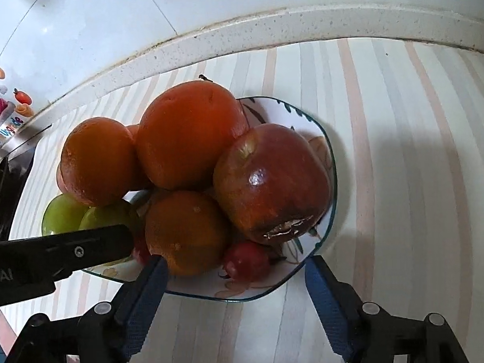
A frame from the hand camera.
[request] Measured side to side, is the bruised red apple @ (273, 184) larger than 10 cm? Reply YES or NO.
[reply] NO
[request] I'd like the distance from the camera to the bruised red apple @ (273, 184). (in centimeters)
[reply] 11.8
